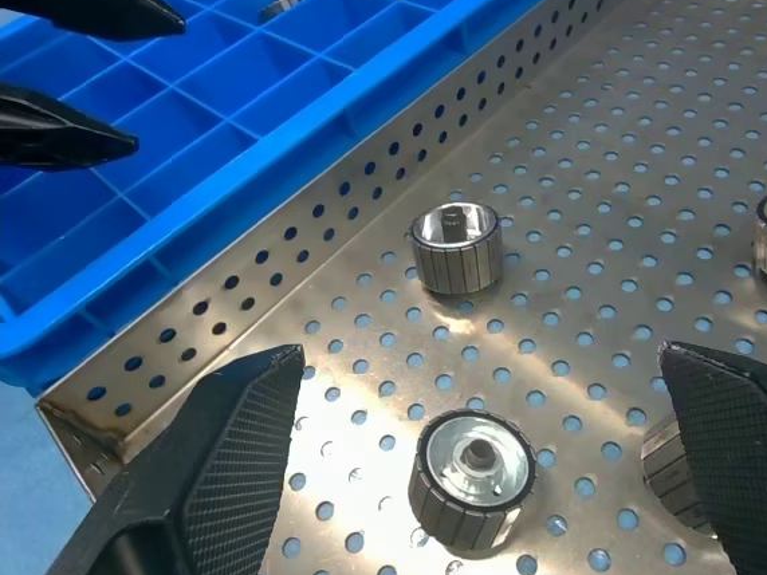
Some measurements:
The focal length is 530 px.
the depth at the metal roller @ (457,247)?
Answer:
21.8 centimeters
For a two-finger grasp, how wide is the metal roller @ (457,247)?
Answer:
3.7 centimeters
